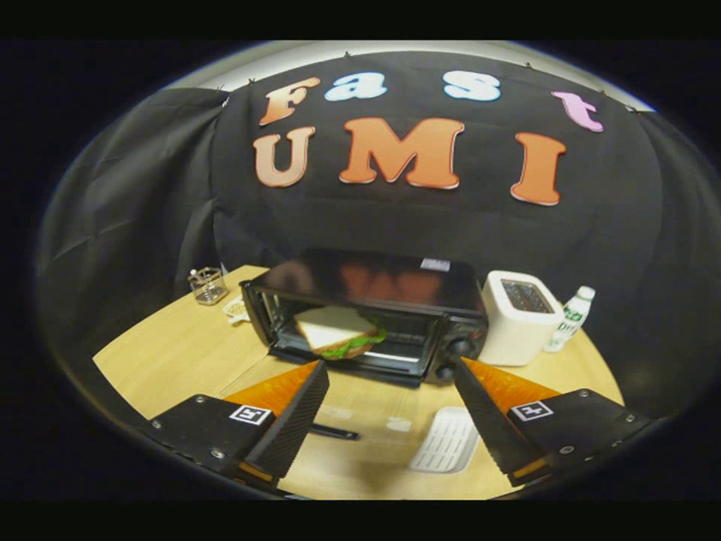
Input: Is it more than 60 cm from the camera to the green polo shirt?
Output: This image doesn't seem to have a green polo shirt in it.
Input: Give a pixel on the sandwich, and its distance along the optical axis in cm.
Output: x=342, y=333, 38.1 cm
